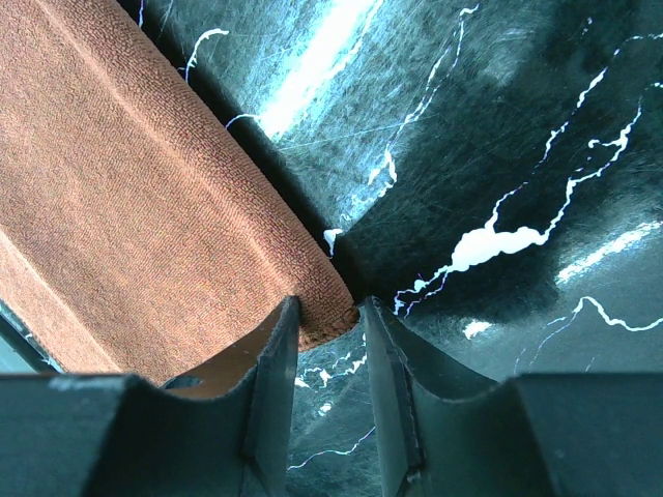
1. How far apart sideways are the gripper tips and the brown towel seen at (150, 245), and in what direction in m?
Left 0.082m
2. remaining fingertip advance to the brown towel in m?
About 0.040m
